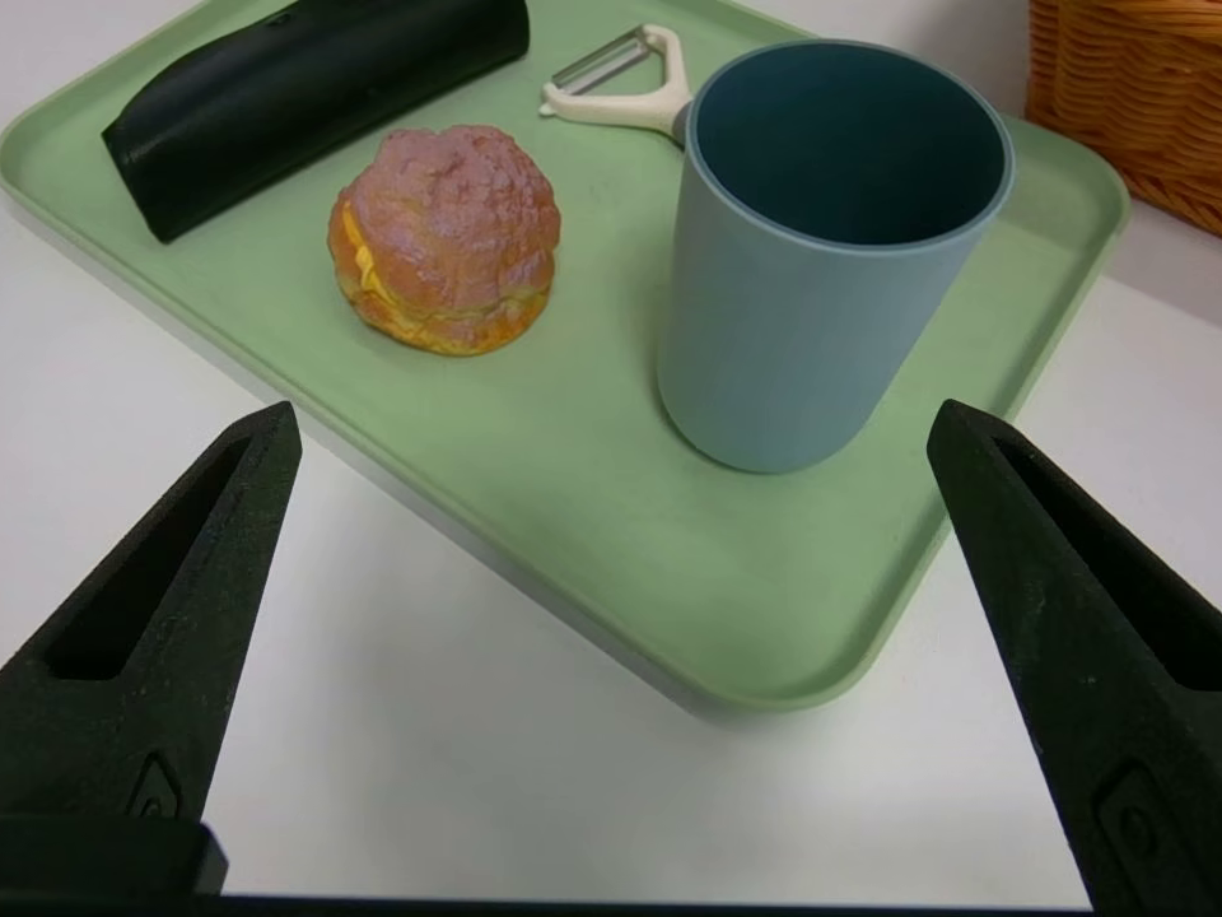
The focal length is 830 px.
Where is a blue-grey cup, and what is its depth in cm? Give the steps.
Location: (847, 176)
Endpoints: (677, 425), (908, 56)
Span in the image = √((908 − 677)² + (425 − 56)²) = 435 px
Physical span ≈ 11.2 cm
Depth = focal length × physical span / span in the image = 830 × 11.2 / 435 = 21.4 cm
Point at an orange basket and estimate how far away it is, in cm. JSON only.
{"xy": [1192, 84], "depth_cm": 26.6}
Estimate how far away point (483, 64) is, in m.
0.350
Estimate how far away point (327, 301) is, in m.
0.299
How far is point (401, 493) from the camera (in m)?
0.261
